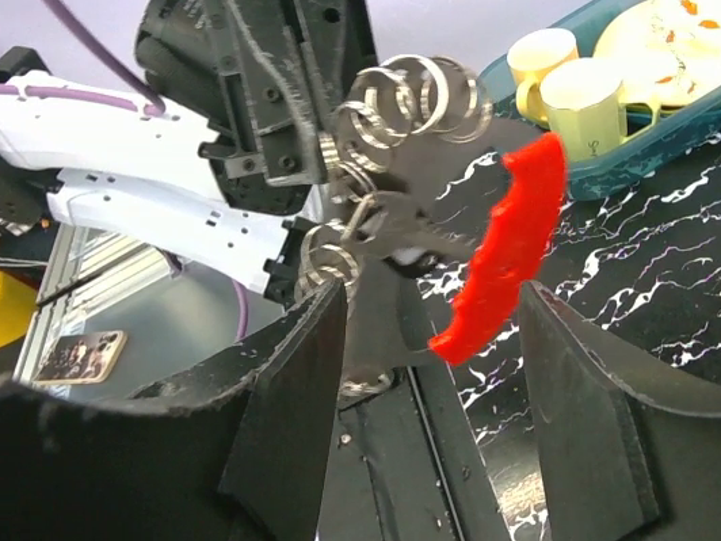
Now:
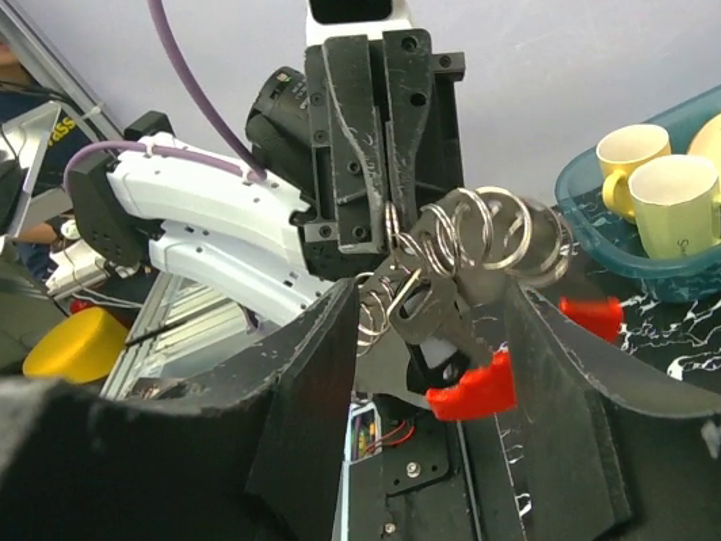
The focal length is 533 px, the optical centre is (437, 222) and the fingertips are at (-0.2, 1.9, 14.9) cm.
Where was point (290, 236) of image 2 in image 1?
[202, 169]
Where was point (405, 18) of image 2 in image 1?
out of view
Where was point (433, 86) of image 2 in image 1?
out of view
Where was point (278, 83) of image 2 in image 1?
out of view
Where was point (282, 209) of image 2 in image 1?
[190, 143]
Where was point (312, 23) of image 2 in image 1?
out of view
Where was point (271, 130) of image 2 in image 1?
[166, 55]
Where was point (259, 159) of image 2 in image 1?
[154, 87]
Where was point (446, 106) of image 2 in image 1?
[359, 19]
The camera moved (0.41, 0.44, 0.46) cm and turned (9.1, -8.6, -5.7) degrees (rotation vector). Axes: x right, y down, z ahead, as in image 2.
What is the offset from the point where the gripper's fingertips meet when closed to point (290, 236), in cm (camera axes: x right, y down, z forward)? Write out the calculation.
Match in image 1: (202, 169)
Lens distortion: small
Without the rotation = (202, 169) rotated by (-9.1, 8.6, 5.7) degrees = (295, 236)
Shift in x = 295 - 290 = 5 px, too small to triangulate
Depth by eye ≈ 38.9 cm
Right of the camera = (x - centre x) · depth / focal length = (290 - 437) · 38.9 / 533 = -10.7 cm
Down from the camera = (y - centre y) · depth / focal length = (236 - 222) · 38.9 / 533 = 1.0 cm
Offset = (right, down, depth) - fingertips = (-10.7, 1.0, 38.9) - (-0.2, 1.9, 14.9) = (-10.5, -0.9, 24.0) cm
Between the fingers? no
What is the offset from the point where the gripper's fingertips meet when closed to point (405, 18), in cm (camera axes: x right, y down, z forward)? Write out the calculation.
Match in image 1: out of view, so can't triangulate
Depth by eye ≈ 27.3 cm
Right of the camera = (x - centre x) · depth / focal length = (405 - 437) · 27.3 / 533 = -1.6 cm
Down from the camera = (y - centre y) · depth / focal length = (18 - 222) · 27.3 / 533 = -10.4 cm
Offset = (right, down, depth) - fingertips = (-1.6, -10.4, 27.3) - (-0.2, 1.9, 14.9) = (-1.4, -12.3, 12.4) cm
Between the fingers? no
